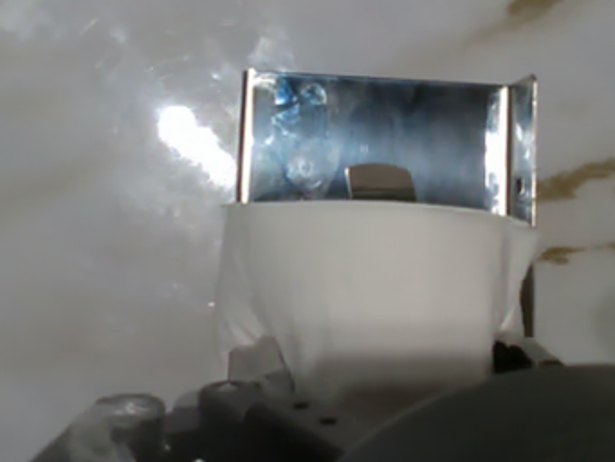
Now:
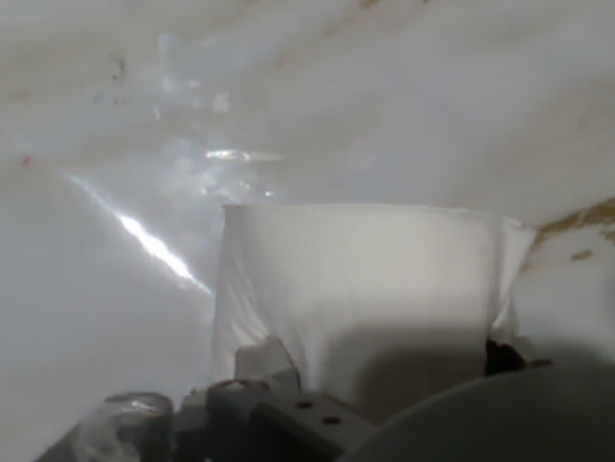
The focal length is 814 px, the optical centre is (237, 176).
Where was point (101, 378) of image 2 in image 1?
[149, 60]
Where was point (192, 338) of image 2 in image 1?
[247, 28]
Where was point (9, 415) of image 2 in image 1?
[50, 88]
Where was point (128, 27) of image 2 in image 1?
out of view
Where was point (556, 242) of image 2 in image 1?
out of view
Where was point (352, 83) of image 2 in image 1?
out of view
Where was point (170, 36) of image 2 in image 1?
out of view
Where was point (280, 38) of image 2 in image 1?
out of view
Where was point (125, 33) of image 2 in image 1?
out of view
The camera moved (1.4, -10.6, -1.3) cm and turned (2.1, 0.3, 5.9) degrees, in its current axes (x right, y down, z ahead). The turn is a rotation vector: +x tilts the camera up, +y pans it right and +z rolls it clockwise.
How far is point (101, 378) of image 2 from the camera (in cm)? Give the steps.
In image 1: (149, 60)
Lens distortion: small
Corrected for the turn = (149, 60) rotated by (-2.1, -0.3, -5.9) degrees = (135, 100)
Parallax in y = 100 - 378 = -278 px
Pixels from centre = 100 - 176 = -76 px
Depth = (focal length * move down - pixels from centre * move ahead) / parallax = (814 * (-10.6) - (-76) * (-1.3)) / (-278) = (-8628.4 - 98.8) / (-278) = -8727.2 / (-278) = 31.4 cm
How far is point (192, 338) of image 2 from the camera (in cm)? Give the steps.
In image 1: (247, 28)
Lens distortion: small
Corrected for the turn = (247, 28) rotated by (-2.1, -0.3, -5.9) degrees = (229, 59)
Parallax in y = 59 - 338 = -279 px
Pixels from centre = 59 - 176 = -117 px
Depth = (focal length * move down - pixels from centre * move ahead) / parallax = (814 * (-10.6) - (-117) * (-1.3)) / (-279) = (-8628.4 - 152.1) / (-279) = -8780.5 / (-279) = 31.5 cm
